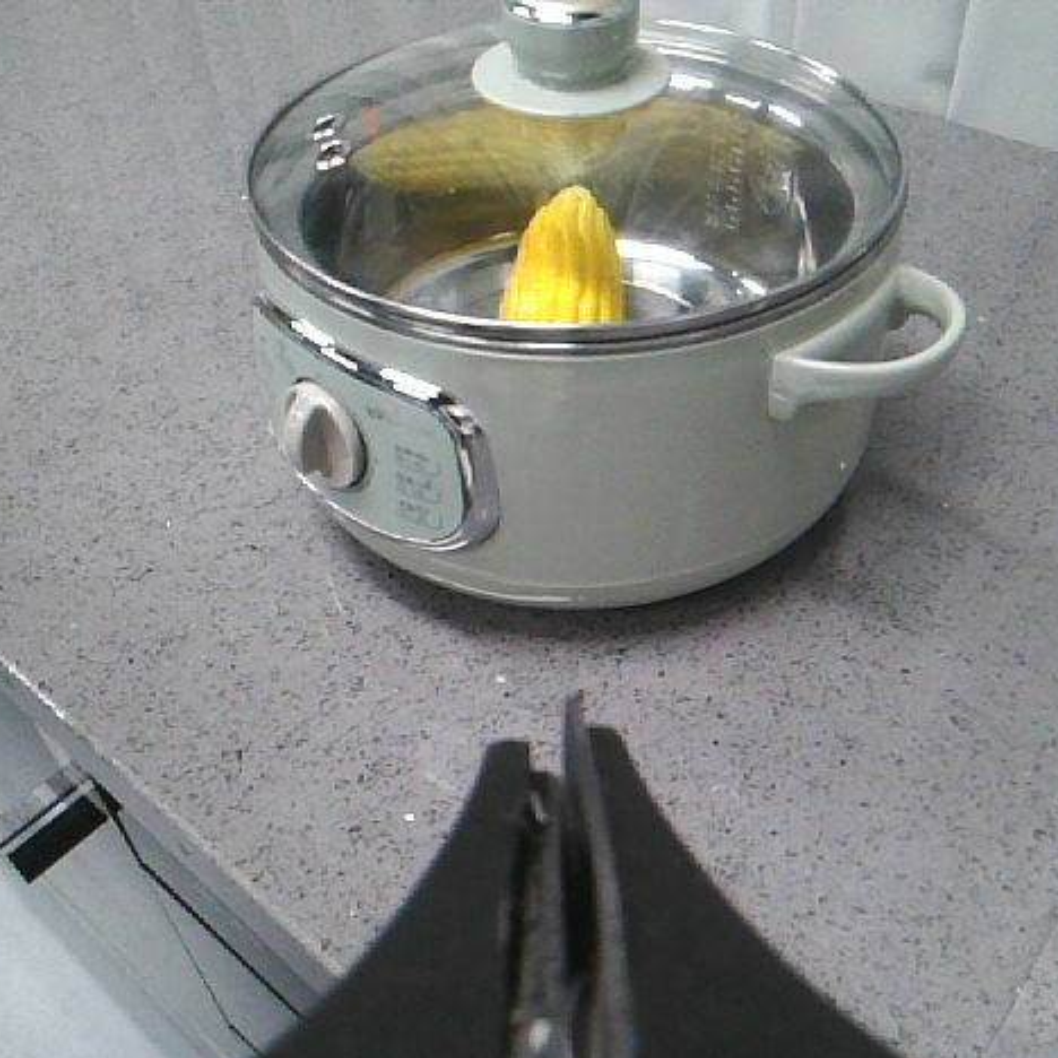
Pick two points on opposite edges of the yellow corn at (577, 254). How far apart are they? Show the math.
True size ≈ 4.0 cm
Endpoints: (518, 254), (618, 254)
Size in the image = 618 - 518 = 100 px
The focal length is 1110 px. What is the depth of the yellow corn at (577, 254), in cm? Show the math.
Distance = focal length · true size / size in the image = 1110 · 4.0 / 100 = 44.4 cm
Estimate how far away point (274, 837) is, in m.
0.365
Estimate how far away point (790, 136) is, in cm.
44.9
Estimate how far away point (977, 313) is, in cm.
57.0
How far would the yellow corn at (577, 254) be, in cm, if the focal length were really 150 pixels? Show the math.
Distance = focal length · true size / size in the image = 150 · 4.0 / 100 = 6.0 cm
